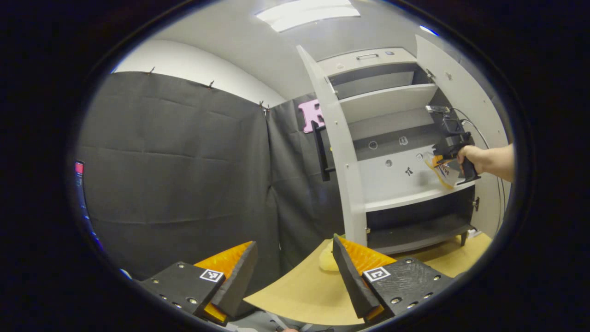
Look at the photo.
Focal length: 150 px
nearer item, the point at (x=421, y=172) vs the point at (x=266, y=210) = point at (x=421, y=172)
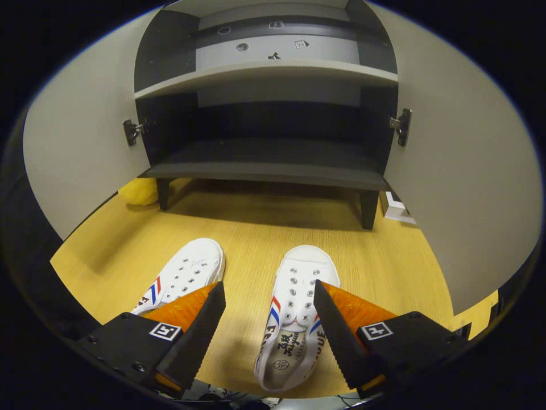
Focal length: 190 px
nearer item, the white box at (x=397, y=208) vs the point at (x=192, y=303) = point at (x=192, y=303)
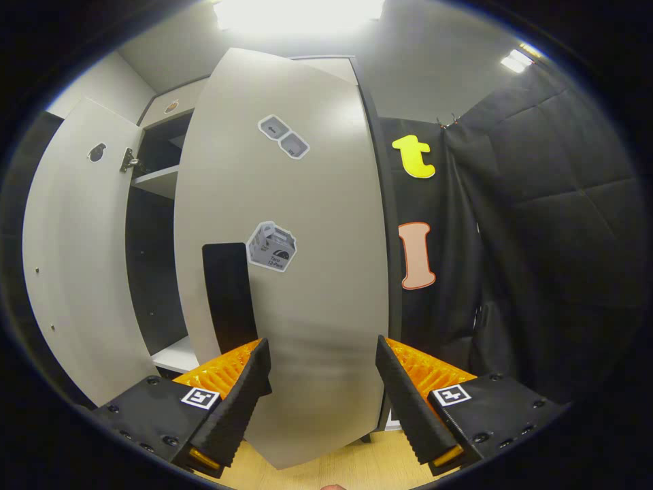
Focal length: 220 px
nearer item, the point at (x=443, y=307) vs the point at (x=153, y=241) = point at (x=153, y=241)
